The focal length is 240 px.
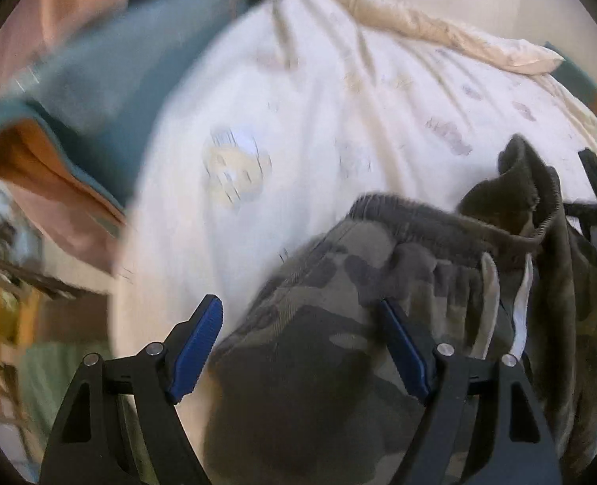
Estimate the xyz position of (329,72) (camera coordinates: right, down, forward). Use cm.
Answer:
(4.0, -21.4, 25.1)

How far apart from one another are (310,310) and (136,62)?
194mm

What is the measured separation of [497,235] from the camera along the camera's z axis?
139mm

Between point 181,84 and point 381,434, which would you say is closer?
point 381,434

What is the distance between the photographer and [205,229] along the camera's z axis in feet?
0.47

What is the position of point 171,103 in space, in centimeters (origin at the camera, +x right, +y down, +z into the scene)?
(-10.6, -11.5, 15.8)

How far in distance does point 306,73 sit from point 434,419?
0.970ft

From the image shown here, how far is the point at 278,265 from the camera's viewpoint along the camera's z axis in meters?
0.16

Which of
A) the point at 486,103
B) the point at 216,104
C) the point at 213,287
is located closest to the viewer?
the point at 213,287

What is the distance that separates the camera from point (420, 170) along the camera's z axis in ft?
0.74

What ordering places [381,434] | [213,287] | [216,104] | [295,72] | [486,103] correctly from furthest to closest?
[486,103]
[295,72]
[216,104]
[213,287]
[381,434]

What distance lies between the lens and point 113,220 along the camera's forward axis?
119 mm

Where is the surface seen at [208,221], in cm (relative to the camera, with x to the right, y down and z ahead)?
(-5.5, -1.3, 14.4)

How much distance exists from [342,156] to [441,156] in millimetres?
130

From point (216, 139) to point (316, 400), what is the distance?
6.64 inches

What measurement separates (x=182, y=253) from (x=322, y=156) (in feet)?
0.45

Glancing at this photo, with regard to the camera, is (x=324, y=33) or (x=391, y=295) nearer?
(x=391, y=295)

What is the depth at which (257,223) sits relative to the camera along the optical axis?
6.27 inches

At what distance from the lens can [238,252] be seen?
150mm

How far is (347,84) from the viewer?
0.27 m

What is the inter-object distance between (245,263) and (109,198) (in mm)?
96

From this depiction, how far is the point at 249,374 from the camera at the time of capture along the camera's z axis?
0.10 m
